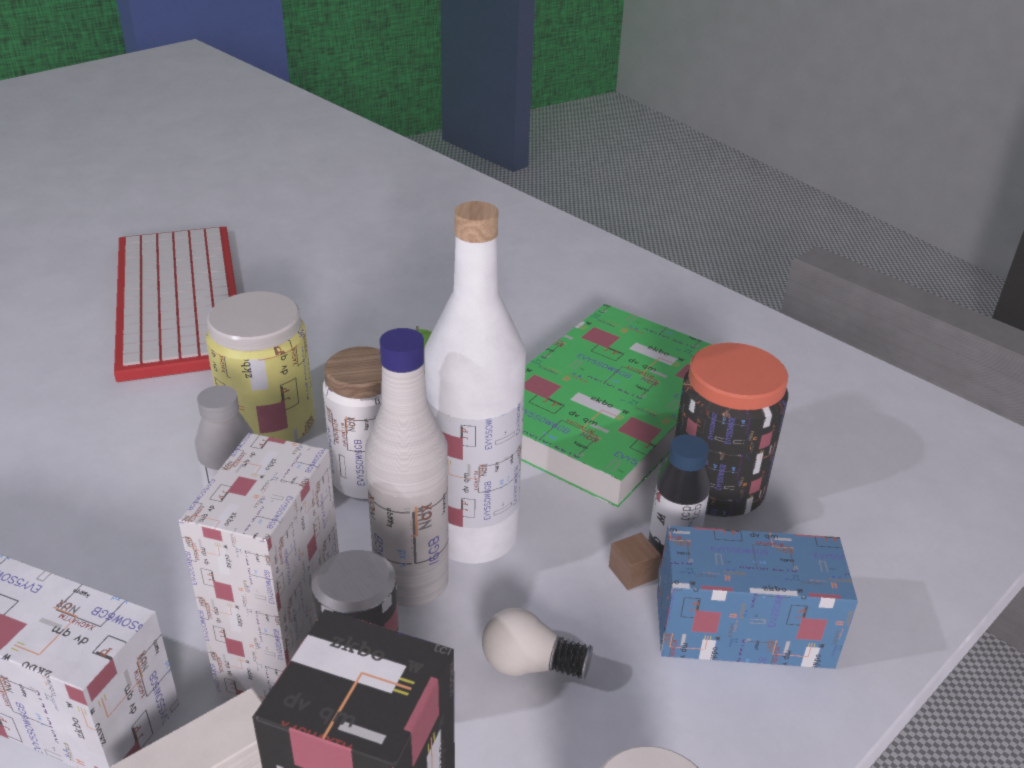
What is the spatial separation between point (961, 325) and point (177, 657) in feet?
4.952

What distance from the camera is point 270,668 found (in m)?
0.683

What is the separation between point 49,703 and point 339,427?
305 mm

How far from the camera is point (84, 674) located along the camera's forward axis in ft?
2.010

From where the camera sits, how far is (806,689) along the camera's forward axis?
0.740m

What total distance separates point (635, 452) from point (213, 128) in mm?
992

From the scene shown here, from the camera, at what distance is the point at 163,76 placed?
1.753 m

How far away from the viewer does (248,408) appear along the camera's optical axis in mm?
908

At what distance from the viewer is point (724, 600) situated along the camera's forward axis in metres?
0.720

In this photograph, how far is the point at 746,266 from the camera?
3.178 m

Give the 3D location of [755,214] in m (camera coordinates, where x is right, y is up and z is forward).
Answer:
(0.841, 0.585, 3.482)

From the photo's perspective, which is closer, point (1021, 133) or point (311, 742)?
point (311, 742)

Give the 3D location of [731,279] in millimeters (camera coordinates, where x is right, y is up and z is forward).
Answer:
(677, 322, 3108)

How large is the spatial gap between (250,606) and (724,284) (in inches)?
102.53

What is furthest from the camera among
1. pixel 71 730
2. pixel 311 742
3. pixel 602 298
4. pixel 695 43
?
pixel 695 43

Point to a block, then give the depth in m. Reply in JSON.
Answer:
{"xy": [634, 561], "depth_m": 0.800}

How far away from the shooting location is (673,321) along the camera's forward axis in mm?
1148

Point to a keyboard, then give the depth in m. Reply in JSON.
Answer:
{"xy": [168, 300], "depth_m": 1.121}

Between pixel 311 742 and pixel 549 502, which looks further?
pixel 549 502
